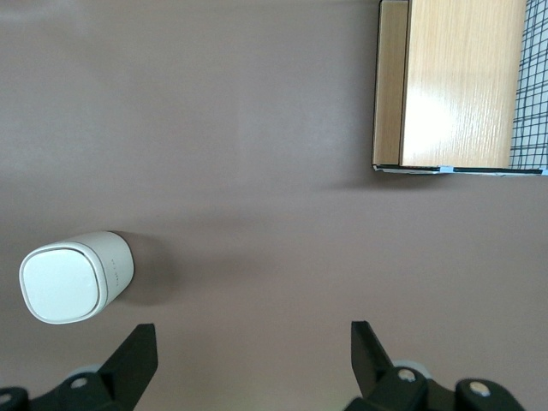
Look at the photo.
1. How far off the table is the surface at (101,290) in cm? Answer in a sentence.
Its height is 12.7 centimetres.
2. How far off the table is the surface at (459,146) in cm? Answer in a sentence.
Its height is 14.4 centimetres.
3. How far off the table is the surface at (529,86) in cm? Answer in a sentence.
It's 16.2 centimetres up.
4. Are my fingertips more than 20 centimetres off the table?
yes
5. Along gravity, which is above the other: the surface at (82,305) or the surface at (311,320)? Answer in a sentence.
It's the surface at (82,305).
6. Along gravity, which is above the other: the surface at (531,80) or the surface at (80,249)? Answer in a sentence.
It's the surface at (531,80).
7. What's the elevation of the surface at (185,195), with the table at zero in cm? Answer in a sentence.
Its height is 0.0 centimetres.
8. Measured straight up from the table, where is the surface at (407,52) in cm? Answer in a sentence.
It's 14.1 centimetres up.
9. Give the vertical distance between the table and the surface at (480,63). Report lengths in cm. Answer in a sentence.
It's 14.3 centimetres up.
